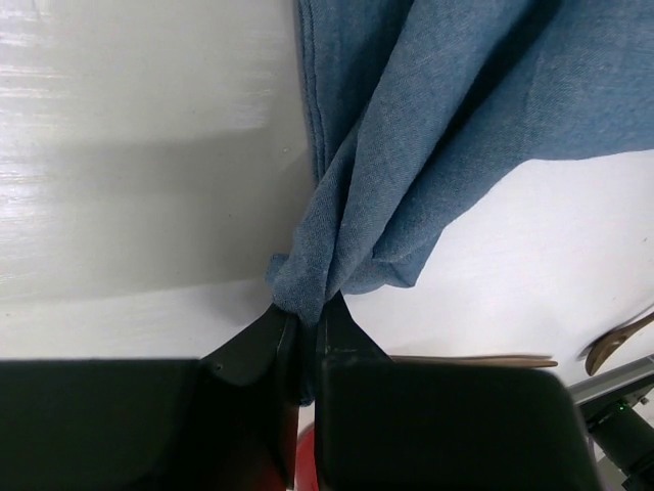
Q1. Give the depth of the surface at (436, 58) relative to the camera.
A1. 3.8 inches

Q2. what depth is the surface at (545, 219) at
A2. 8.1 inches

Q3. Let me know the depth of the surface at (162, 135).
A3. 4.1 inches

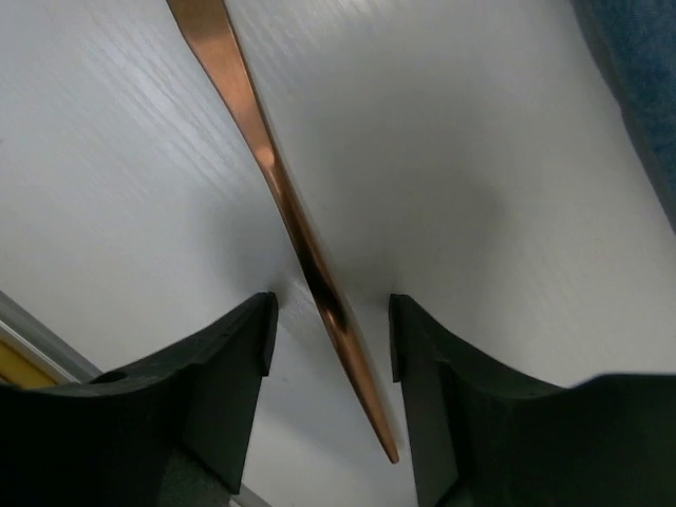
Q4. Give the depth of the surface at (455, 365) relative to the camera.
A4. 3.2 inches

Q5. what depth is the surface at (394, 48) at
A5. 4.5 inches

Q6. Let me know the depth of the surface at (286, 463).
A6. 7.5 inches

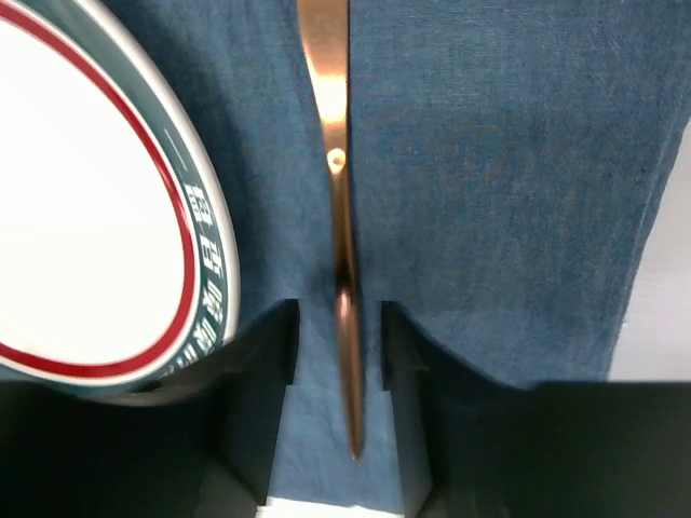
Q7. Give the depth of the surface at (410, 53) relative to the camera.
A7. 4.6 inches

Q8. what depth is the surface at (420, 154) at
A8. 5.1 inches

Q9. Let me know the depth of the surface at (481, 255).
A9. 5.5 inches

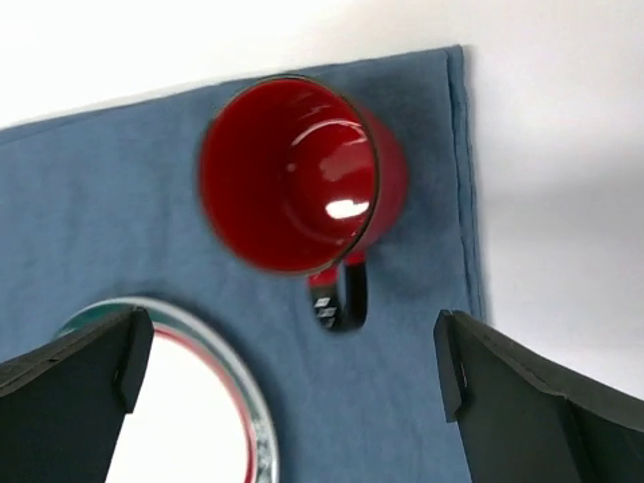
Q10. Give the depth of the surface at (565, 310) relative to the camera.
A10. 10.9 inches

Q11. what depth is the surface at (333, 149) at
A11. 11.9 inches

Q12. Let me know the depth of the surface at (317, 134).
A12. 12.0 inches

